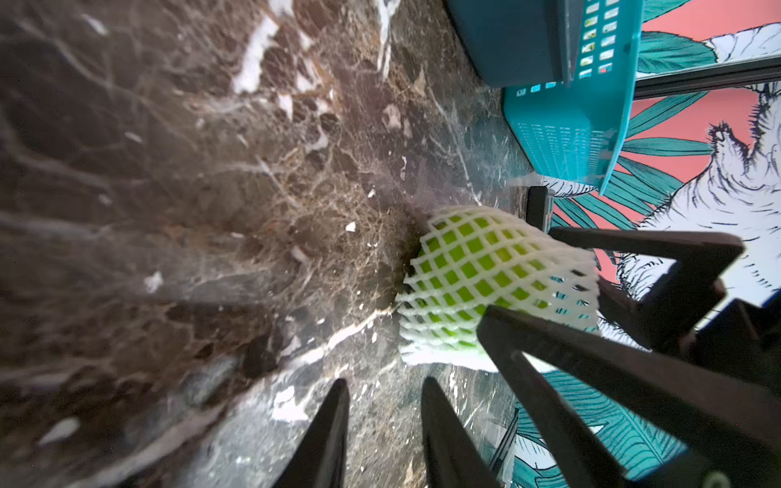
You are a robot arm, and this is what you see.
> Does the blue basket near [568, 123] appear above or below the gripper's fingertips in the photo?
The blue basket near [568, 123] appears above the gripper's fingertips in the photo.
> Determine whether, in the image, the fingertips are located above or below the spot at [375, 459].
In the image, the fingertips are above the spot at [375, 459].
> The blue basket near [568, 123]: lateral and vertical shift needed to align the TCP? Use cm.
Move 17.7 cm right and 6.1 cm up.
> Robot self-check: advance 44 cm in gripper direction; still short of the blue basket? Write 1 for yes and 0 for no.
0
